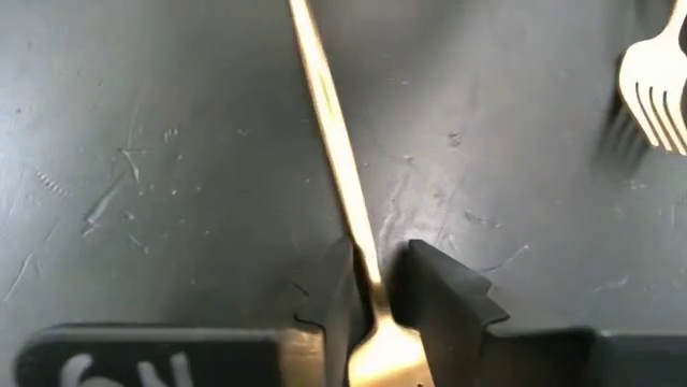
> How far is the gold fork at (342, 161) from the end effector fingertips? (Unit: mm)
32 millimetres.
